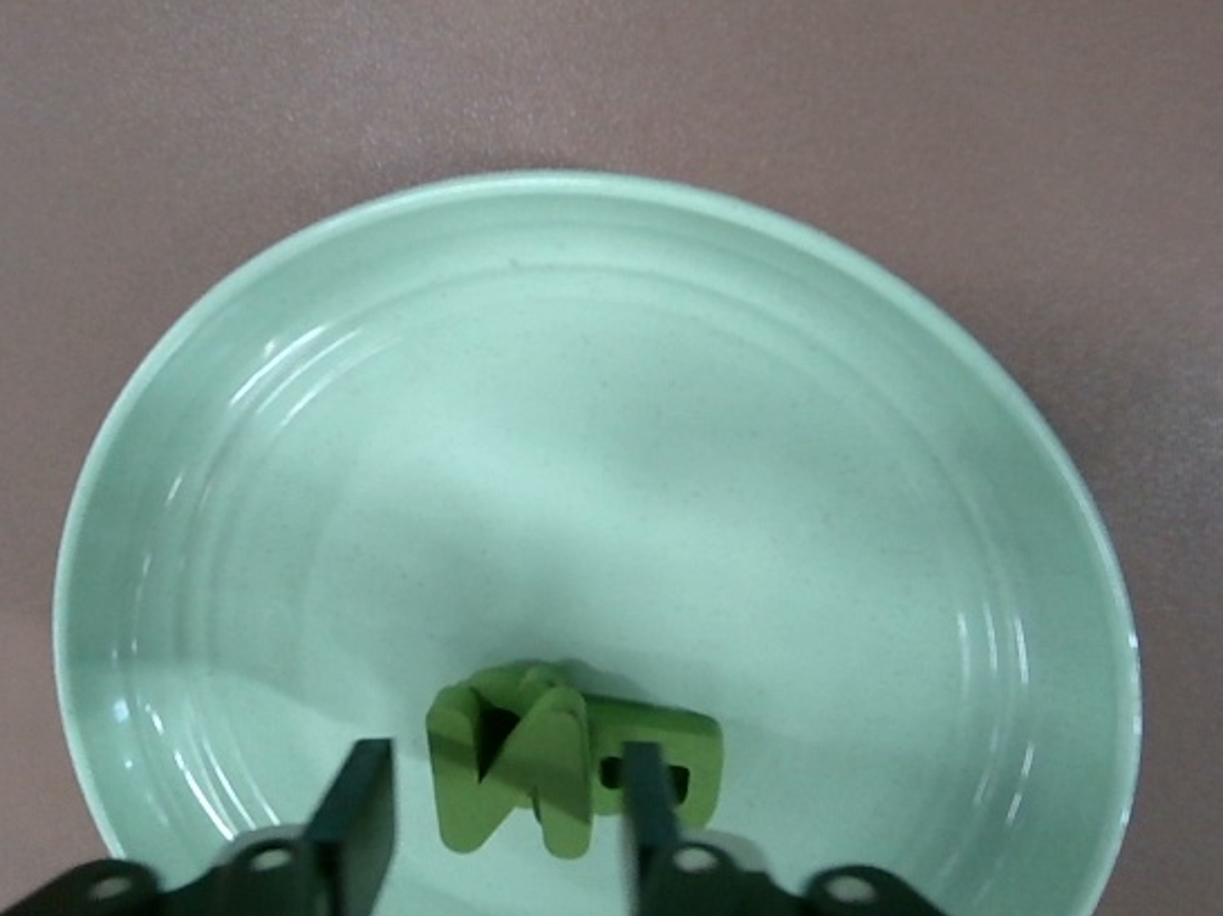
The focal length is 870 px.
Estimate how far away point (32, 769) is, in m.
0.214
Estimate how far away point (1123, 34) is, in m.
0.142
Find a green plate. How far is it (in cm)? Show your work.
Location: (910, 527)
Endpoints: (55, 631), (1114, 554)
Size in pixels = √((1114 − 55)² + (631 − 554)²) = 1062 px
Physical size ≈ 19.0 cm
Distance from the camera = focal length × physical size ÷ size in pixels = 870 × 19.0 ÷ 1062 = 15.6 cm
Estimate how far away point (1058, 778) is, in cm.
15.4
